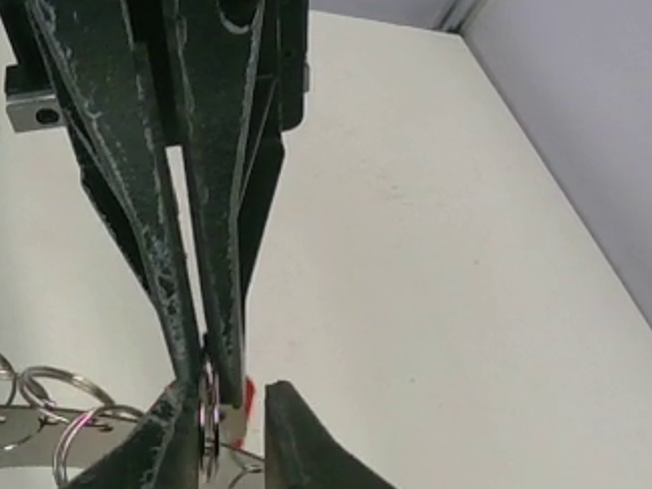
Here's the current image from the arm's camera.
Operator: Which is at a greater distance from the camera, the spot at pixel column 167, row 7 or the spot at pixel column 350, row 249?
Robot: The spot at pixel column 350, row 249.
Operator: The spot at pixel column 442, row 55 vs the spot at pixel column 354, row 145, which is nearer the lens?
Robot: The spot at pixel column 354, row 145.
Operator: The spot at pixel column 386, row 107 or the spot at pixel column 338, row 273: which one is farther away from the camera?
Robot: The spot at pixel column 386, row 107.
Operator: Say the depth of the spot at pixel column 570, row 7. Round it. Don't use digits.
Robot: Eighty-eight centimetres.
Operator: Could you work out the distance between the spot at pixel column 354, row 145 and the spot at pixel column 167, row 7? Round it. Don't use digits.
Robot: Sixty-one centimetres.
